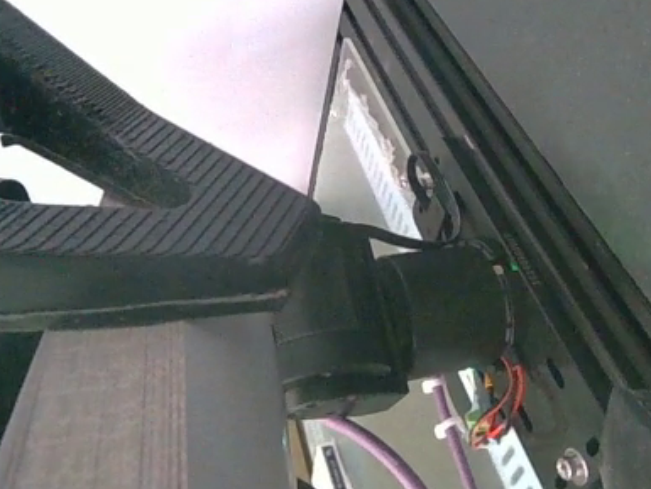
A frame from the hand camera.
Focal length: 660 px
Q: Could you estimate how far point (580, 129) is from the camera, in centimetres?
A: Around 27.8 centimetres.
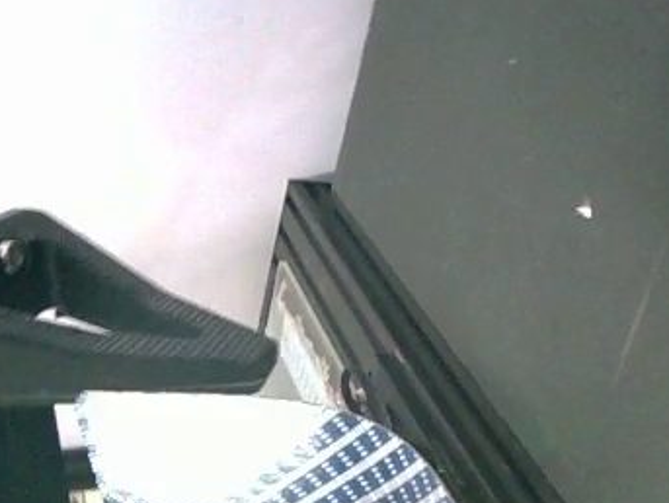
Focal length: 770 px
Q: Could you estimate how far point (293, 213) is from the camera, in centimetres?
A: Around 62.8 centimetres.
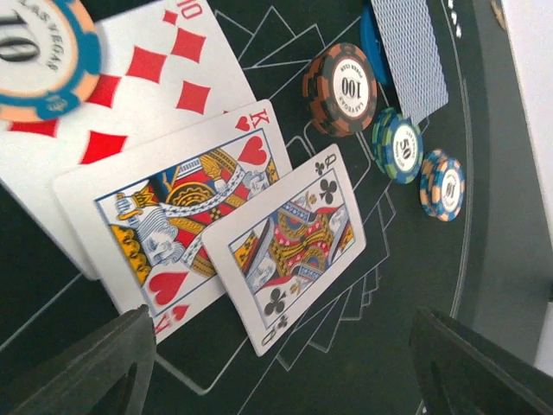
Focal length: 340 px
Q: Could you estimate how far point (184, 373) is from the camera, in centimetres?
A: Around 12.0 centimetres.
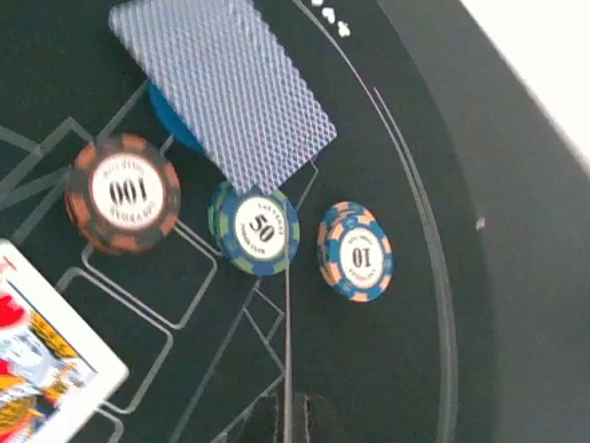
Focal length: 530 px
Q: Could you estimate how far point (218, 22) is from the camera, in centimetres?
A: Around 23.2 centimetres.
